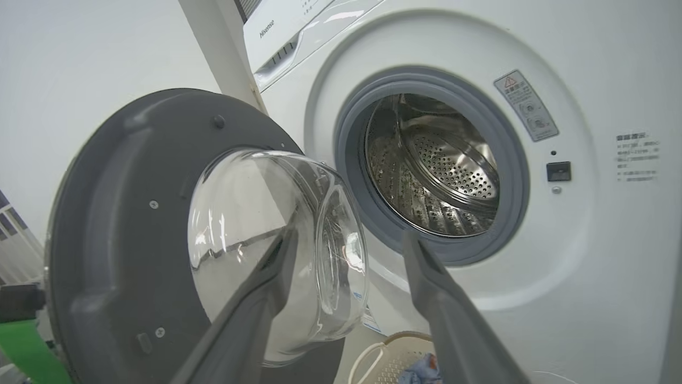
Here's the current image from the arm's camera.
Would the point at (641, 262) be more than 60 centimetres from the camera in this shot? (yes/no) no
Guess how far the point at (618, 351) is from the lens. The distance from the camera to the point at (618, 351) comes out to 29.6 centimetres.
Estimate the distance from the camera to the point at (609, 295). The scene depth at the point at (609, 295) is 27.7 centimetres.
How far does the point at (508, 53) lie from the point of view of this shot? Relative to the camera, the point at (508, 53) sits at a depth of 25.5 centimetres.
Estimate the camera's range to the point at (535, 328). The point at (535, 328) sits 36.2 centimetres from the camera.
Along the viewing direction, how far away is the point at (618, 181)? From the lens, the point at (618, 181) is about 23.1 centimetres away.
